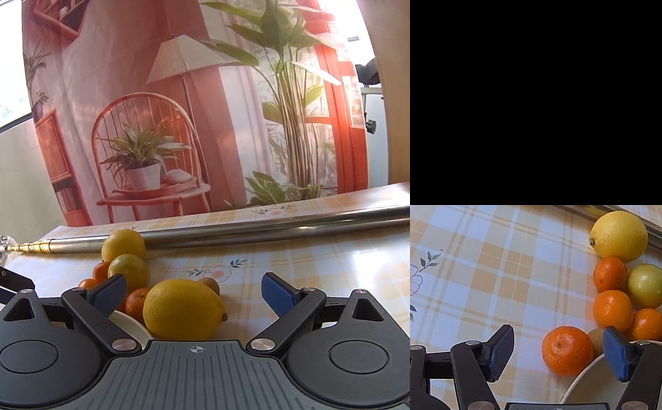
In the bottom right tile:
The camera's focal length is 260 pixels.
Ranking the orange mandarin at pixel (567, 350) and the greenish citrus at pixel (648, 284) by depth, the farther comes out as the greenish citrus.
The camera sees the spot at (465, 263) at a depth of twenty-two centimetres.
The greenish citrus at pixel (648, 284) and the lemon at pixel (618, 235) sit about six centimetres from each other.
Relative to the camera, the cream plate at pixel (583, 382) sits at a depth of eighteen centimetres.
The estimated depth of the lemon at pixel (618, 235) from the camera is twenty-three centimetres.
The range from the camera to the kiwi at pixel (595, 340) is twenty-one centimetres.
